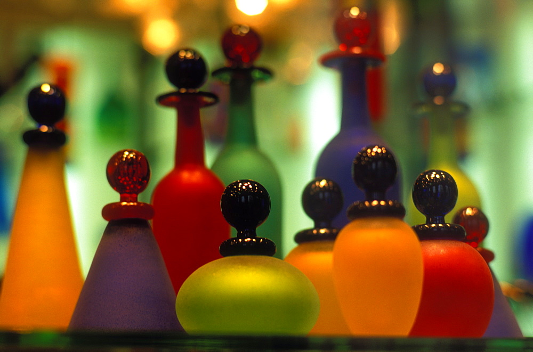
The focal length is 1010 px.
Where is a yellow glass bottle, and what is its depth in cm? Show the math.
Pixel: (378, 255)
Edge pixels: (373, 145), (381, 335)
Span in pixels = √((381 − 373)² + (335 − 145)²) = 190 px
Actual span ≈ 10.0 cm
Distance = focal length × actual span ÷ span in pixels = 1010 × 10.0 ÷ 190 = 53.2 cm
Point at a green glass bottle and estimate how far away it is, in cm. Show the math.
Pixel: (243, 125)
Edge pixels: (232, 26), (277, 256)
Span in pixels = √((277 − 232)² + (256 − 26)²) = 234 px
Actual span ≈ 16.0 cm
Distance = focal length × actual span ÷ span in pixels = 1010 × 16.0 ÷ 234 = 69.1 cm
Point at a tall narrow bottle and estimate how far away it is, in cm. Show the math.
Pixel: (188, 179)
Edge pixels: (177, 289), (188, 49)
Span in pixels = √((188 − 177)² + (289 − 49)²) = 240 px
Actual span ≈ 15.0 cm
Distance = focal length × actual span ÷ span in pixels = 1010 × 15.0 ÷ 240 = 63.1 cm
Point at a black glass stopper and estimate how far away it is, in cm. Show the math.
Pixel: (245, 218)
Edge pixels: (243, 179), (248, 254)
Span in pixels = √((248 − 243)² + (254 − 179)²) = 75 px
Actual span ≈ 4.0 cm
Distance = focal length × actual span ÷ span in pixels = 1010 × 4.0 ÷ 75 = 53.9 cm
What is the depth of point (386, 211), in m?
0.535
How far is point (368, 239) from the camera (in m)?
0.528
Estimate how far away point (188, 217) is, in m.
0.619
